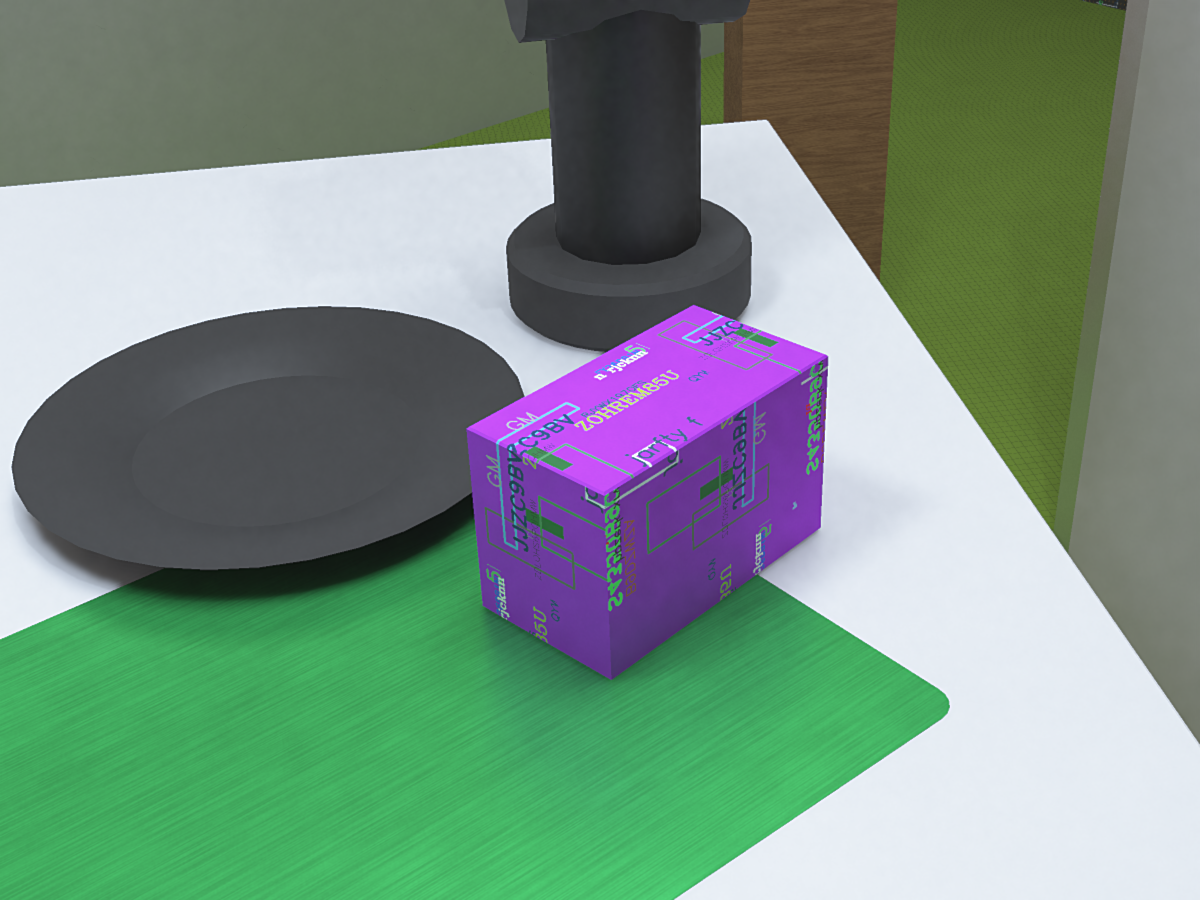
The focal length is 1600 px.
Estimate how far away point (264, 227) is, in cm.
88.4
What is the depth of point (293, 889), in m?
0.472
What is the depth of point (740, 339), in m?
0.590
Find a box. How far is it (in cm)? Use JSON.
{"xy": [648, 485], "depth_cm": 52.2}
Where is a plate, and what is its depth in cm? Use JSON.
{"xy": [261, 437], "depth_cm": 68.4}
